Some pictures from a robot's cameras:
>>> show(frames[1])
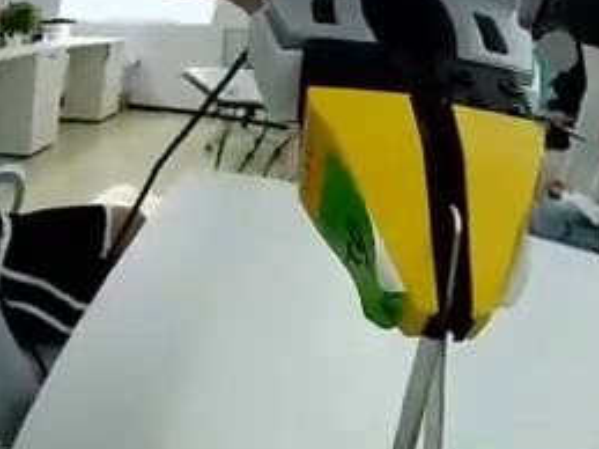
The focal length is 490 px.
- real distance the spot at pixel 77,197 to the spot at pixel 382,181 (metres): 2.61
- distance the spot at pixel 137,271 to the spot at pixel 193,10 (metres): 4.25
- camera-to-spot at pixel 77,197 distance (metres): 2.40
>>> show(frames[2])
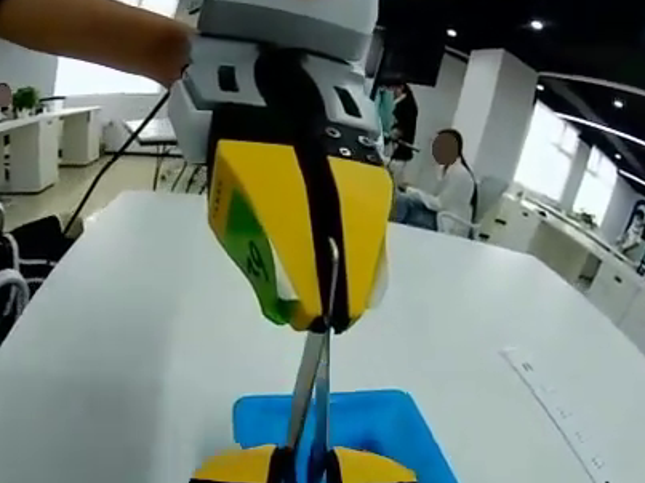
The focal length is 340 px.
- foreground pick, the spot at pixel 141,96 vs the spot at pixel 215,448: spot at pixel 215,448
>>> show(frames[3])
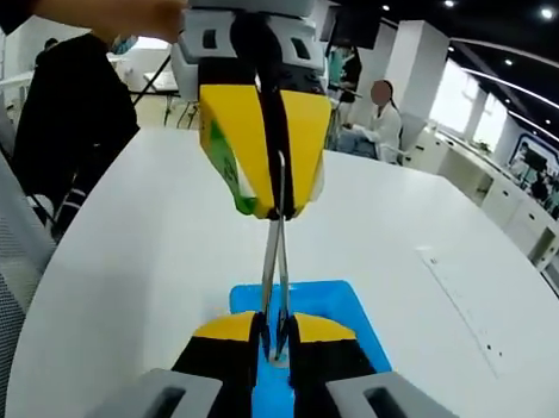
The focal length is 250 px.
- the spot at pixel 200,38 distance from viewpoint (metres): 0.10
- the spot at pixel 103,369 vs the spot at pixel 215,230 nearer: spot at pixel 103,369
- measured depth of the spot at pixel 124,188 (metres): 0.36
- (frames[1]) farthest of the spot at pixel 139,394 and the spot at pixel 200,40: spot at pixel 200,40
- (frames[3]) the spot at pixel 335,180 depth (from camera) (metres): 0.59
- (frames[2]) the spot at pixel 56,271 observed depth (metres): 0.31
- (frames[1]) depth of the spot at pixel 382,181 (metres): 0.09
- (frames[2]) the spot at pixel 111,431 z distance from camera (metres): 0.17
